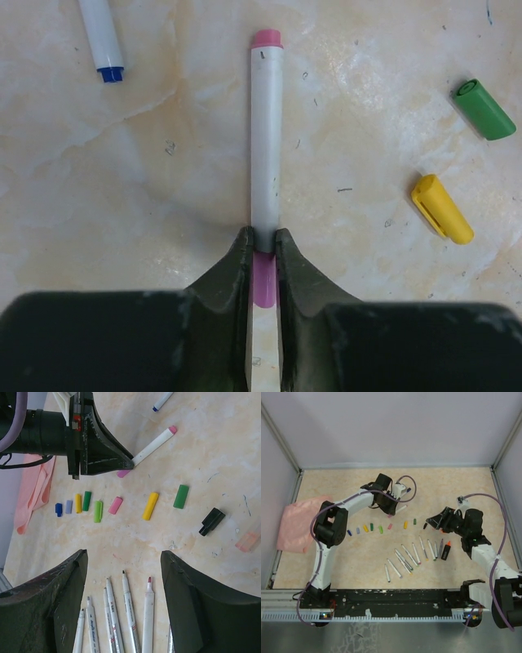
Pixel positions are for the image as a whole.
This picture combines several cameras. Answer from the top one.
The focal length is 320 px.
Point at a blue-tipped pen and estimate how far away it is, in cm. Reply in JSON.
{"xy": [101, 36], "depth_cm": 11.5}
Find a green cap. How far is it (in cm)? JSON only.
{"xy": [485, 109], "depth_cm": 14.5}
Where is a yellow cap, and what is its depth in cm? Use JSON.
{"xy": [441, 208], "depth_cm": 15.4}
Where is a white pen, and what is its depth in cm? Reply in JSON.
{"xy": [265, 139], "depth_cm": 13.3}
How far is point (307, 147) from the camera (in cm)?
14.6
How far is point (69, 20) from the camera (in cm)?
11.9
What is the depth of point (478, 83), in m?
0.14
